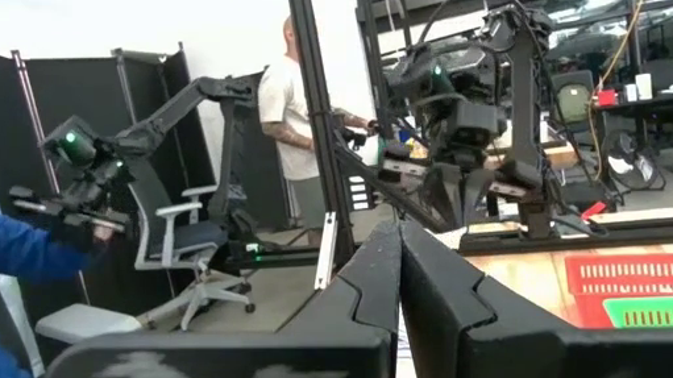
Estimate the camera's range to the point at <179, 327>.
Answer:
Around 288.0 cm.
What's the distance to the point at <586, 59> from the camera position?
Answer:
Around 391.3 cm.
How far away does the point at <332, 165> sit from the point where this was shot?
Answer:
Around 83.3 cm.
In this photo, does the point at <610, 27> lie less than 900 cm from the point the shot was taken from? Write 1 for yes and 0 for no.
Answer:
1
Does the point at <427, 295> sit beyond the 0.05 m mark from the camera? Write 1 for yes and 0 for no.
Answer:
1
